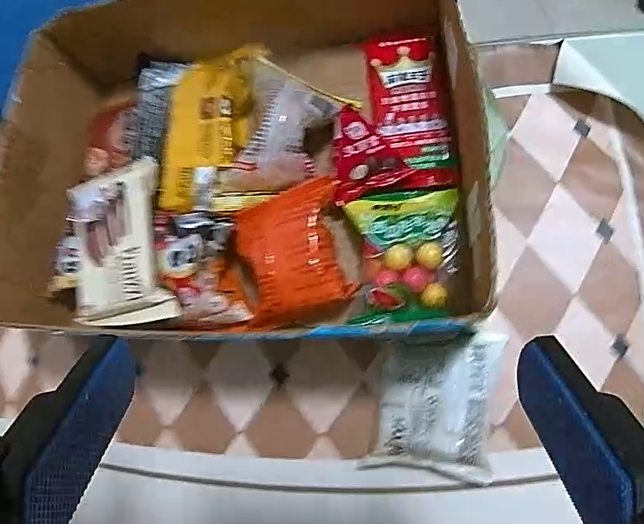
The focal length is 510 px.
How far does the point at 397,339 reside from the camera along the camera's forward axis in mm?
333

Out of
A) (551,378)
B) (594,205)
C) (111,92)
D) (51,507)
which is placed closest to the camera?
(51,507)

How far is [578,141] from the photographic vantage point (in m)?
0.36

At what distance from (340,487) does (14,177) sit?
32.8 cm

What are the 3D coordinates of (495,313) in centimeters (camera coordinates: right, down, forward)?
(12.0, 3.8, 34.0)

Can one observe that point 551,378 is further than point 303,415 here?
No

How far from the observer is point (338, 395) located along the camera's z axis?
34.5 centimetres

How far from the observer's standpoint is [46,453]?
0.07 metres

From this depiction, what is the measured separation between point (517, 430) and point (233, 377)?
0.669ft

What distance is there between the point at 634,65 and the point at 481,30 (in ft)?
2.93

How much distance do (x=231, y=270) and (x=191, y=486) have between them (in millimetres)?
169

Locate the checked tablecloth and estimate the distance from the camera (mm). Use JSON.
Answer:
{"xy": [568, 217], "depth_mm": 346}

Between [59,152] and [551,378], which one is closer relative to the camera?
[551,378]

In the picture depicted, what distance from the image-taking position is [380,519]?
323 mm

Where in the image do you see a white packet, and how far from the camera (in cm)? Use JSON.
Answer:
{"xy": [436, 412], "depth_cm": 32.1}

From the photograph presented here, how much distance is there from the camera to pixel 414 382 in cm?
33.1

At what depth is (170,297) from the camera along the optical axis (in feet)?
1.13

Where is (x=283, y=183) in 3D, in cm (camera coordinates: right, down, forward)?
(-2.8, -5.6, 36.5)

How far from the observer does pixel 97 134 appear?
427mm
